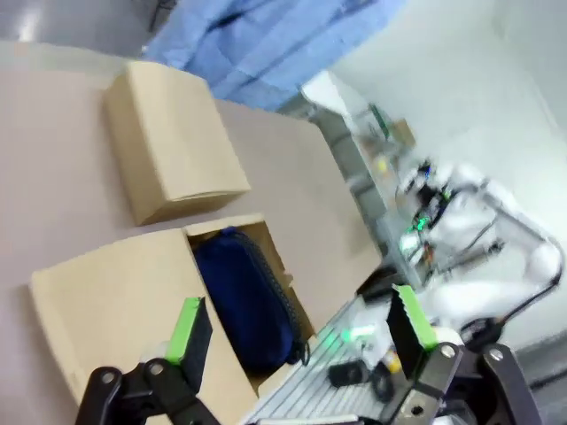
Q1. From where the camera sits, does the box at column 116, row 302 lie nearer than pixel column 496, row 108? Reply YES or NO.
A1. YES

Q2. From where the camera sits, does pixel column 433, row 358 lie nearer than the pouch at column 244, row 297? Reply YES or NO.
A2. YES

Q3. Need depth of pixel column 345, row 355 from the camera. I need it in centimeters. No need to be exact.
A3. Around 95 cm.

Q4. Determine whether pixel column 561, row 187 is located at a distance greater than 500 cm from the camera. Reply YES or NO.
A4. NO

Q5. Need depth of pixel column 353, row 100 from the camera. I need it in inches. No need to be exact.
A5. Its depth is about 92 in.

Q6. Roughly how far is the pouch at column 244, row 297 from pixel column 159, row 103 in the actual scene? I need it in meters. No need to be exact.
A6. It comes to 0.31 m.

